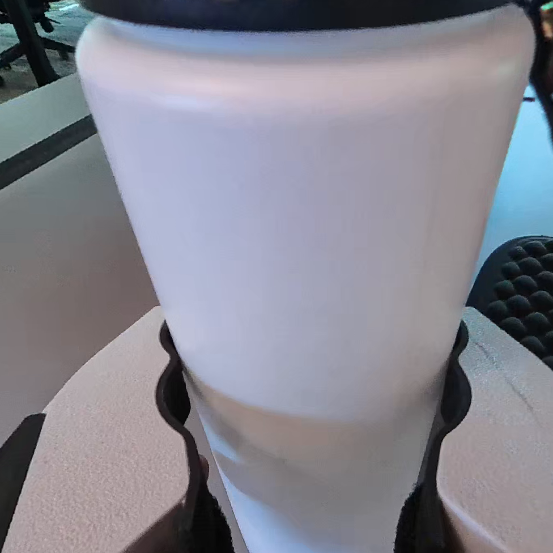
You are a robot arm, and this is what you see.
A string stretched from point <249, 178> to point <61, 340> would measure 11 inches.
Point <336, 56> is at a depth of 2 inches.
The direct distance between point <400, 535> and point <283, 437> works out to 4 inches.
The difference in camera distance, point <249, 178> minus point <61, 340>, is -9 inches.
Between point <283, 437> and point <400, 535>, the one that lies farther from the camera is point <400, 535>.
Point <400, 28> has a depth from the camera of 2 inches.
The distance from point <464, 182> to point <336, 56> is 1 inch.
